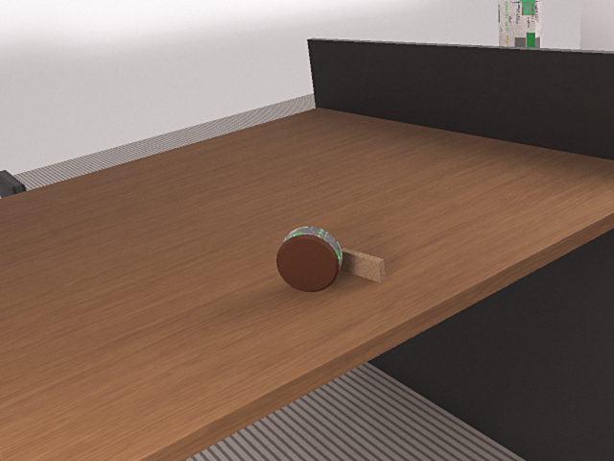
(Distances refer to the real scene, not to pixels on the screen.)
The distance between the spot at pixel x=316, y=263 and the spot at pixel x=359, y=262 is 2.8 in.
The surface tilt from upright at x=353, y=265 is 0 deg.
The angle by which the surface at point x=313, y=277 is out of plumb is 0 deg.
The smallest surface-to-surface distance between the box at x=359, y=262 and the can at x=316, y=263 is 0.9 in.
